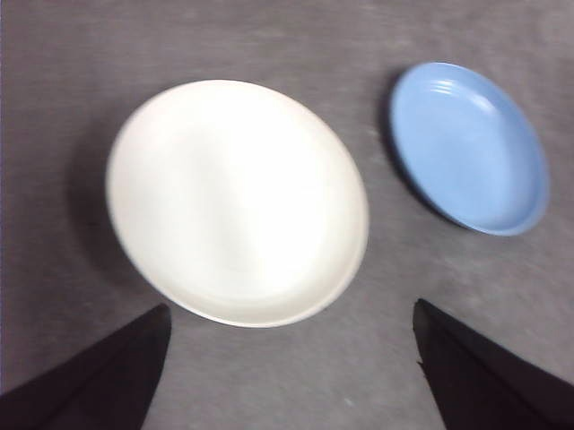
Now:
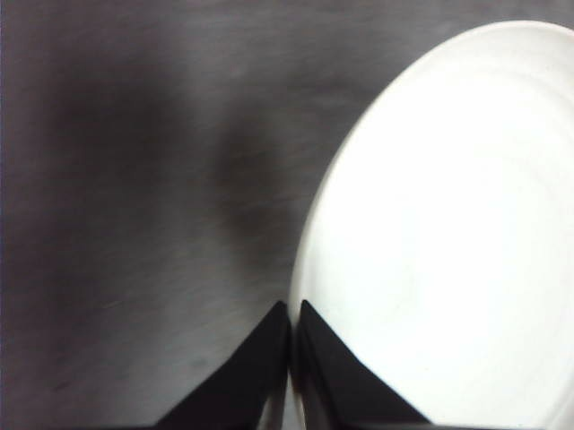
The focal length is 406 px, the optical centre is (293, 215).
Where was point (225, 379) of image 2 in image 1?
on the gripper
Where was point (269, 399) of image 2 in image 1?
on the gripper
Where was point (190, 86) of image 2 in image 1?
[164, 25]
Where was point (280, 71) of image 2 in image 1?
[233, 15]
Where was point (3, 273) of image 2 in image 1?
[38, 151]
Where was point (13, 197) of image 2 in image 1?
[40, 100]
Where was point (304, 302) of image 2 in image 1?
on the gripper
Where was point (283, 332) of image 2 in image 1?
on the gripper
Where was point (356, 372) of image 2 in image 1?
on the gripper
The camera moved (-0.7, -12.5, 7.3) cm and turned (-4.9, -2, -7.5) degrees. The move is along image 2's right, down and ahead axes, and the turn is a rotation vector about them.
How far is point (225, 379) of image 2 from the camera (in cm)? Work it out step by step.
In image 1: it moves with the camera, so can't triangulate
Estimated depth ~ 8.0 cm
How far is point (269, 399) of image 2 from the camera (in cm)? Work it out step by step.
In image 1: it moves with the camera, so can't triangulate
Estimated depth ~ 8.5 cm
